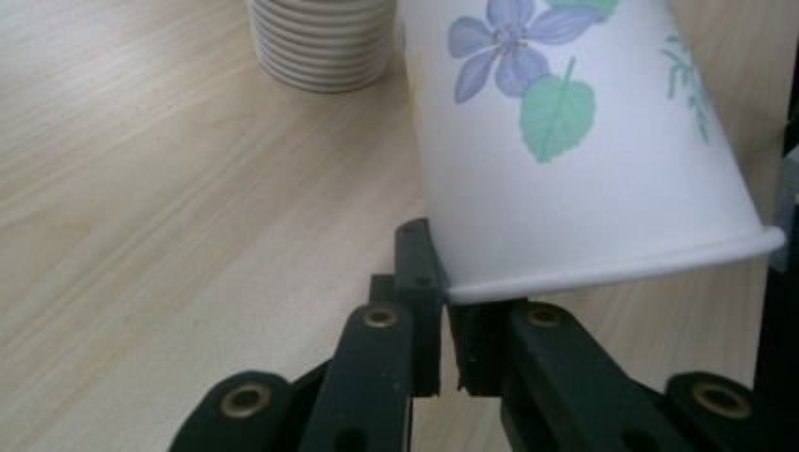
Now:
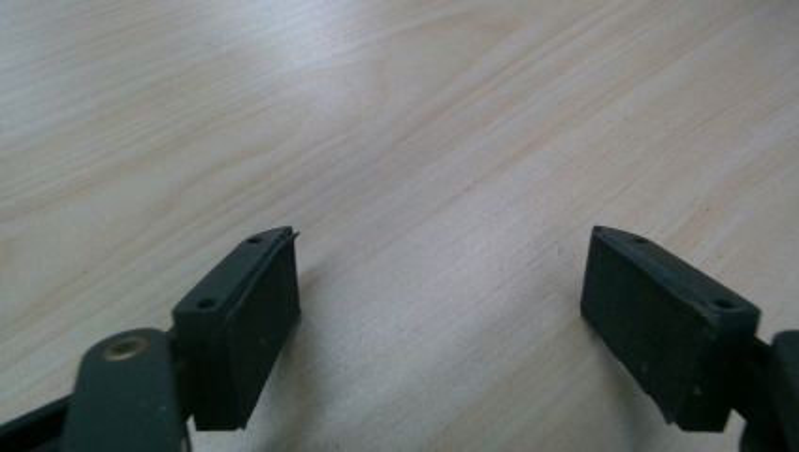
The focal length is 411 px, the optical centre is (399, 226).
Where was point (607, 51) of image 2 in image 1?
[198, 233]
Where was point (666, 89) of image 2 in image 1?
[250, 269]
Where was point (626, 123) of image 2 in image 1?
[204, 321]
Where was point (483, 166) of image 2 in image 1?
[31, 424]
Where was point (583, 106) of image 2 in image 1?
[162, 310]
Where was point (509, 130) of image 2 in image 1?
[72, 364]
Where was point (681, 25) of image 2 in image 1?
[278, 186]
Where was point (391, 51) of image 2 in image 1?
out of view
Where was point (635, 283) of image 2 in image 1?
on the gripper
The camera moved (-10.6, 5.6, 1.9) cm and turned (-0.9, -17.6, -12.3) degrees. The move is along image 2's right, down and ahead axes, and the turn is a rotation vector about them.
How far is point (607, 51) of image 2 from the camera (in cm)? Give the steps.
Match in image 1: (198, 233)
Lens distortion: small
Corrected for the turn = (198, 233) rotated by (0.9, 17.6, 12.3) degrees = (340, 200)
Parallax in x = 340 - 607 = -267 px
Pixels from centre = 340 - 399 = -59 px
Depth = (focal length × move right - pixels from centre × move ahead) / parallax = (411 × (-10.6) - (-59) × 1.9) / (-267) = (-4356.6 - (-112.1)) / (-267) = -4244.5 / (-267) = 15.9 cm
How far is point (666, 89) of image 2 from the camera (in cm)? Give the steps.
Match in image 1: (250, 269)
Lens distortion: small
Corrected for the turn = (250, 269) rotated by (0.9, 17.6, 12.3) degrees = (377, 242)
Parallax in x = 377 - 666 = -289 px
Pixels from centre = 377 - 399 = -22 px
Depth = (focal length × move right - pixels from centre × move ahead) / parallax = (411 × (-10.6) - (-22) × 1.9) / (-289) = (-4356.6 - (-41.8)) / (-289) = -4314.8 / (-289) = 14.9 cm
